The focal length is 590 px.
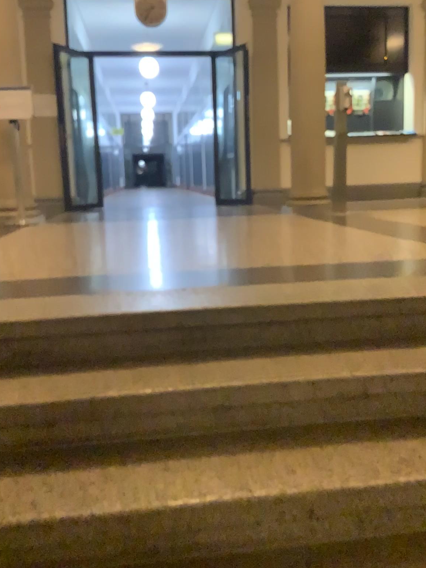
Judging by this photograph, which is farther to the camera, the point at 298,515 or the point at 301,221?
the point at 301,221

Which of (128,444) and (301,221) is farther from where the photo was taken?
(301,221)

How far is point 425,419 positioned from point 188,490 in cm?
75

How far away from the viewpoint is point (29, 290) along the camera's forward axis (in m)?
2.33

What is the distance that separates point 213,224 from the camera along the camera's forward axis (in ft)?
14.6

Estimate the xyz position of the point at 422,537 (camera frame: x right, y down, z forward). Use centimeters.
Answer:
(51, 61, 146)

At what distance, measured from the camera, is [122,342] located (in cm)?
199

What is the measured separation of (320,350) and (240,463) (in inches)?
22.1

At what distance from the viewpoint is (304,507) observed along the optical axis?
1438 mm

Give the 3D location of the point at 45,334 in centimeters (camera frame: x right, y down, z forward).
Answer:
(-55, 16, 195)

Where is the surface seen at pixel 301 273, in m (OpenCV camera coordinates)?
(0.36, -0.04, 2.39)

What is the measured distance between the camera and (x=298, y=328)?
2.05 m

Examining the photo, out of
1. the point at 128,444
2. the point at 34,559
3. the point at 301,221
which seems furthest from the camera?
the point at 301,221

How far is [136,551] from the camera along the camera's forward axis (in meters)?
1.41

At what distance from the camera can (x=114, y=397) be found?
1678mm

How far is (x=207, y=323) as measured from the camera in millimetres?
2007

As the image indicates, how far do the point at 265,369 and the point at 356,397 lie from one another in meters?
0.28

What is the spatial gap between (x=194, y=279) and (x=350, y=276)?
621 mm

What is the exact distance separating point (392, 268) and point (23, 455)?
1.59m

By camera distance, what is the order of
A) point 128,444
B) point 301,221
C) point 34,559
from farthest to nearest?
point 301,221 > point 128,444 > point 34,559

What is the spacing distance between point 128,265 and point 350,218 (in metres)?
2.21

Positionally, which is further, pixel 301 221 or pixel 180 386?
pixel 301 221

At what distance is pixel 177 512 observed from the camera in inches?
55.0
